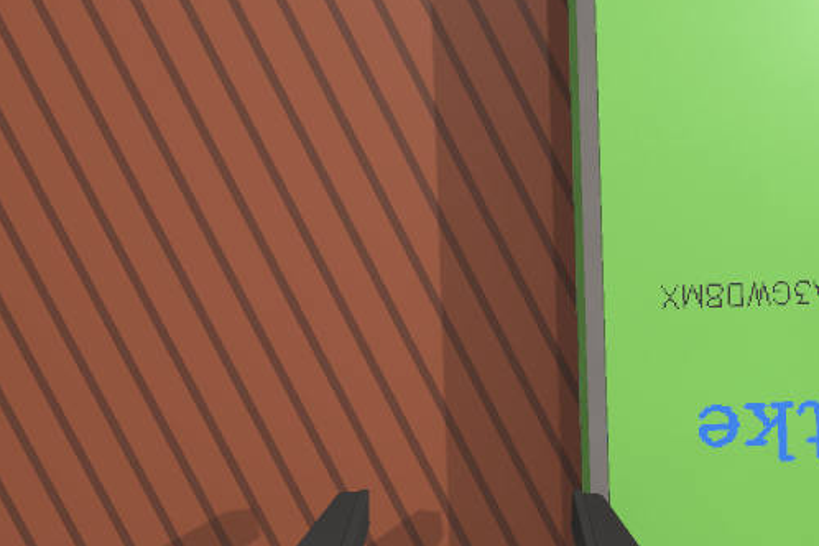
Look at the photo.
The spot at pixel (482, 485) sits 2.5 centimeters from the gripper's fingertips.
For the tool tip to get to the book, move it 5.0 centimeters to the right, 4.8 centimeters up and 0.6 centimeters forward.
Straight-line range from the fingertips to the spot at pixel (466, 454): 2.3 centimeters.
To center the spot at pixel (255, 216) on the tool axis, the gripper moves 4.1 centimeters to the left and 4.1 centimeters up.
